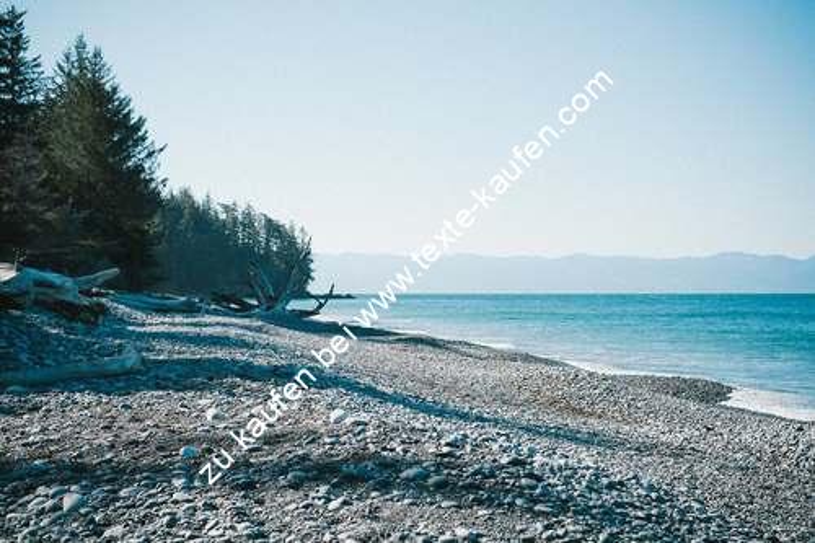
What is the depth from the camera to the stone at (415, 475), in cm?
568.0
